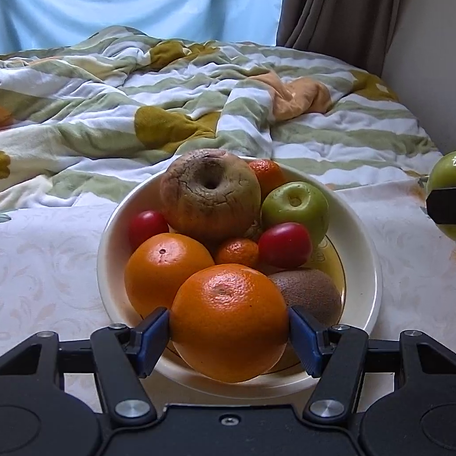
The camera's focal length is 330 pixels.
Express the location of the brown kiwi relative to the camera as a 3D vector in cm, with the axes being x right, y up, z backward.
(4.6, -3.4, -19.0)
